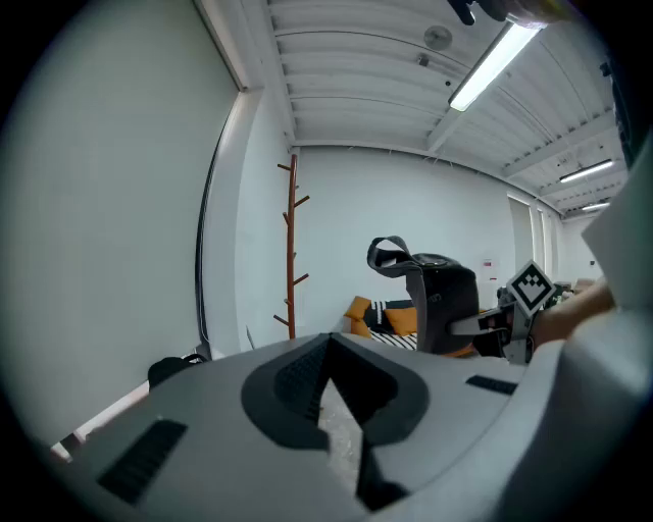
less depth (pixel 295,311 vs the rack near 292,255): the rack near 292,255
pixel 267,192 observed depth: 1.1 m
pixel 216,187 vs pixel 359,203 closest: pixel 216,187
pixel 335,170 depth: 1.7 m
